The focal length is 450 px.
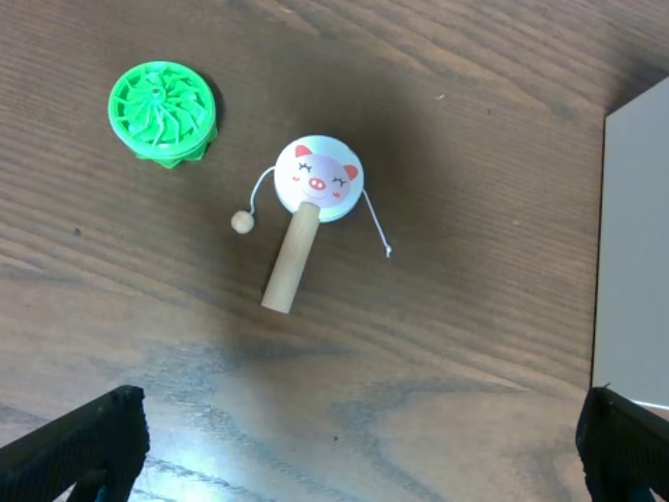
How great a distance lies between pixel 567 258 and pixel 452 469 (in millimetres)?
145

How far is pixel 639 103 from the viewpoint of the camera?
270mm

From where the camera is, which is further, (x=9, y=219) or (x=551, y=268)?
(x=551, y=268)

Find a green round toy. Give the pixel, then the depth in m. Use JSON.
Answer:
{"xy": [163, 113], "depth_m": 0.230}

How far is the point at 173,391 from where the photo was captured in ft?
0.76

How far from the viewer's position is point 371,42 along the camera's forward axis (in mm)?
285

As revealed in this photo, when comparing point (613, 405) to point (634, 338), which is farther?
point (634, 338)

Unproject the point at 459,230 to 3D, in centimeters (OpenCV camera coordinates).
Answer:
(7.5, -1.2, 26.9)

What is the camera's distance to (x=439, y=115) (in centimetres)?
28.2

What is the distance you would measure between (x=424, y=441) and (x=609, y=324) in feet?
0.42

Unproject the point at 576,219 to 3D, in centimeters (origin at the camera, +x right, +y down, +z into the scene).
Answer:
(15.5, -2.0, 28.2)

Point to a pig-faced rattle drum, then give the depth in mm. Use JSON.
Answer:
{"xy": [318, 181], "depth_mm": 251}

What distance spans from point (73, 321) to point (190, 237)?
0.07 m

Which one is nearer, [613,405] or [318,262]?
[613,405]

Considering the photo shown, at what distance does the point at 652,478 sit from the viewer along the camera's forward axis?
0.07 meters

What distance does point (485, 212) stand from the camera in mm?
274

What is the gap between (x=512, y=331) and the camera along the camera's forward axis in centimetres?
26.2

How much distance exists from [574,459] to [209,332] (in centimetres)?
21.8

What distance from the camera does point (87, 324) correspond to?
231mm
